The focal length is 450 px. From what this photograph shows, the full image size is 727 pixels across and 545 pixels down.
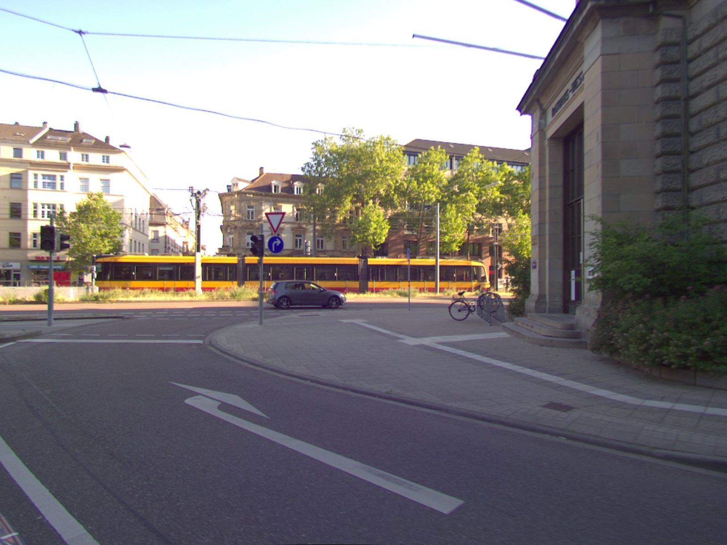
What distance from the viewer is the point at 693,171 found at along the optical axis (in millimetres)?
8975

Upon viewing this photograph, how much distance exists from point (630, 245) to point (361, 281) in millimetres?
36309

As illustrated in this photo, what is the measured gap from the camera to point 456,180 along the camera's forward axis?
204 feet

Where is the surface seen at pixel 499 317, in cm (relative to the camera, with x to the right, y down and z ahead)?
(462, 150, 1585)

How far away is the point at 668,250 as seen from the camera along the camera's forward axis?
7.44 meters

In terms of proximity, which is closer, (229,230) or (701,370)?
(701,370)

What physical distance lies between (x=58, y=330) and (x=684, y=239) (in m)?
15.2

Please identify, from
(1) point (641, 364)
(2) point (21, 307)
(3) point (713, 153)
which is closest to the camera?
(1) point (641, 364)

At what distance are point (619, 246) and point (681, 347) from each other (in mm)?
2680

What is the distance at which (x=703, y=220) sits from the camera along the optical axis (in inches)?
289

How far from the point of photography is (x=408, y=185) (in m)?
57.2

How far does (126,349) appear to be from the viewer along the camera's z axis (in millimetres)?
9937

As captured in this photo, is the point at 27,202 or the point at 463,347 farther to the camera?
the point at 27,202

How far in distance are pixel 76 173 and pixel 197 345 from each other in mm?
53179

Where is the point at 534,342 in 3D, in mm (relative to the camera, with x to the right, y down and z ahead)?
(3795, 1530, 10451)

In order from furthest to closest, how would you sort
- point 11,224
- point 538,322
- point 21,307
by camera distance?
point 11,224
point 21,307
point 538,322

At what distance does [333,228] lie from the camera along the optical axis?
55423 mm

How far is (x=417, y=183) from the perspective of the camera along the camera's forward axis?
5763cm

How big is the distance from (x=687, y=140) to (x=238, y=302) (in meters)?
22.9

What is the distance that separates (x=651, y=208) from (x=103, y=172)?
193 feet

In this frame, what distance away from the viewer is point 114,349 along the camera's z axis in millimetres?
9801

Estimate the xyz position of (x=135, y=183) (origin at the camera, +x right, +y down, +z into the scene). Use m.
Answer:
(-31.22, -11.81, 59.82)
